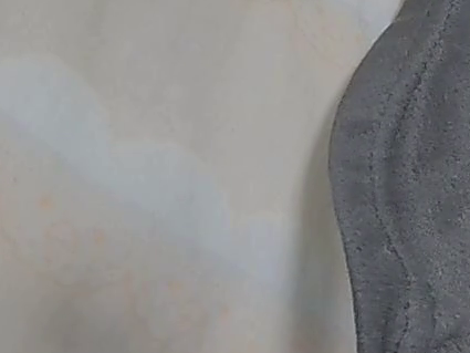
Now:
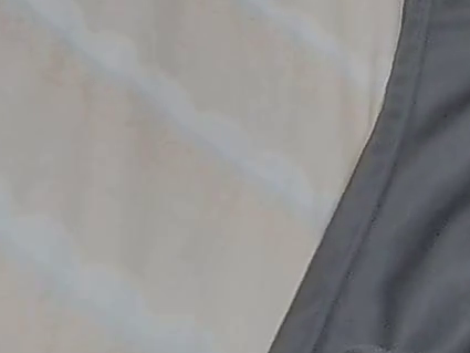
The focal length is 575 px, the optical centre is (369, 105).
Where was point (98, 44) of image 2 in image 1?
out of view
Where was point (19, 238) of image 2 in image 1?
out of view
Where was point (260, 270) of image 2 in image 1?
[282, 81]
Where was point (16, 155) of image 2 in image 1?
out of view
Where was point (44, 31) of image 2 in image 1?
out of view
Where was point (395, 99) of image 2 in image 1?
out of view
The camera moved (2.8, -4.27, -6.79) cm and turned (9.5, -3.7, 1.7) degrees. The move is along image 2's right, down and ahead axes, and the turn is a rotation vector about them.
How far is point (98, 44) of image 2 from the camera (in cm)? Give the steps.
Same point in image 1: out of view, so can't triangulate
Depth ≈ 21.6 cm
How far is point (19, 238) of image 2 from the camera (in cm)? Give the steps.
Same point in image 1: out of view, so can't triangulate
Depth ≈ 16.6 cm
